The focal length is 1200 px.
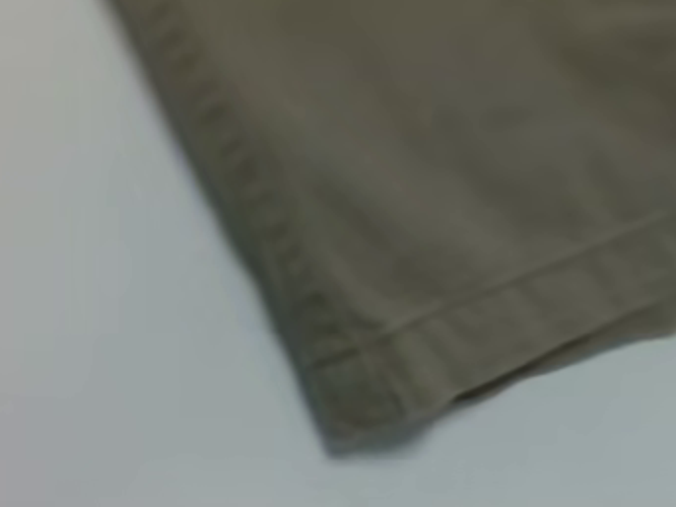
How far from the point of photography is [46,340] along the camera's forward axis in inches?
10.79

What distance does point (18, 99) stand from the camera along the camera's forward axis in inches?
10.57

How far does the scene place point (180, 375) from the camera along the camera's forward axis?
28.0 centimetres

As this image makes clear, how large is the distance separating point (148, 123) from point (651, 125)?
4.85 inches

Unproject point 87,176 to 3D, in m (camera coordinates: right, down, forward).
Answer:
(-0.055, -0.017, 0.273)

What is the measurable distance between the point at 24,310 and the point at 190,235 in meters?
0.039

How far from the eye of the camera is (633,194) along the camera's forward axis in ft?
0.984

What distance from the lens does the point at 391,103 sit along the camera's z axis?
283mm

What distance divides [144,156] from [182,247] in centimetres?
2.2

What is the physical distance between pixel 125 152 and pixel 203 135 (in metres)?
0.018

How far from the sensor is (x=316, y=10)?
27.9 centimetres

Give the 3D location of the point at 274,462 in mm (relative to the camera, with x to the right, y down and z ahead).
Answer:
(-15, 50, 286)

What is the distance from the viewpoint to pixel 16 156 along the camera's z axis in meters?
0.270

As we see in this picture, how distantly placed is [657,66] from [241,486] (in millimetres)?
145

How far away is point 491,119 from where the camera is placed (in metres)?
0.290

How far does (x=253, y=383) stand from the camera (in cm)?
28.3

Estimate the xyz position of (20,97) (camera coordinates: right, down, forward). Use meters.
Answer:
(-0.068, -0.033, 0.269)

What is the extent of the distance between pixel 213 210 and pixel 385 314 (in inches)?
1.81
